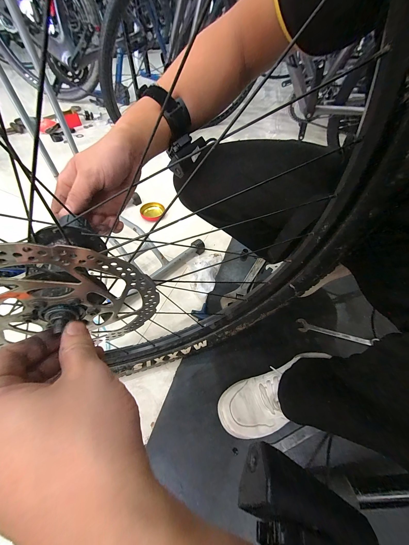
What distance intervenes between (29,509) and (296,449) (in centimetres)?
50.0

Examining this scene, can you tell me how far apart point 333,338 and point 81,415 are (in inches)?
24.45

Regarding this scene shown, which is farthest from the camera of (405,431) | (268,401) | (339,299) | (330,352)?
(339,299)

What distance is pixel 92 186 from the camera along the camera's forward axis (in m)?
0.222

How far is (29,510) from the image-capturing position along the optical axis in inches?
2.82

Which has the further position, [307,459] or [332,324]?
[332,324]

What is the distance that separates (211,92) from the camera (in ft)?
0.923

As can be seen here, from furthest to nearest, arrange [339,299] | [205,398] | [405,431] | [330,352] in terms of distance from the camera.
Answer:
1. [339,299]
2. [330,352]
3. [205,398]
4. [405,431]

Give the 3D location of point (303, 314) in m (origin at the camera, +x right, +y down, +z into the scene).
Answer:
(0.292, 0.123, 0.580)

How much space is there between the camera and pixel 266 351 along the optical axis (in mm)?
507

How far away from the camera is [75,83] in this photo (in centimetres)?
114.4

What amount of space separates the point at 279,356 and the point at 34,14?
7.667 ft

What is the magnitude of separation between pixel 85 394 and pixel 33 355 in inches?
2.66

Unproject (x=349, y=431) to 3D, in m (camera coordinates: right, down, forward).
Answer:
(0.217, 0.239, 0.296)

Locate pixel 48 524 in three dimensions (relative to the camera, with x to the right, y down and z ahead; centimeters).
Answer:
(-5.5, 8.9, 7.0)

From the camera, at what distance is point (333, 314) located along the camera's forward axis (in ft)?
1.930

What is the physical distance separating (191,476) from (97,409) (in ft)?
1.422

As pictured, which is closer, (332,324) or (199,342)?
(199,342)

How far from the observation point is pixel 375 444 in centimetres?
27.5

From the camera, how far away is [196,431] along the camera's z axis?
1.387 feet

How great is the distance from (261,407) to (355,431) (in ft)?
0.491

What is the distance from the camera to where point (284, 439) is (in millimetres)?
413

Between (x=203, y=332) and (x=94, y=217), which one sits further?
(x=203, y=332)
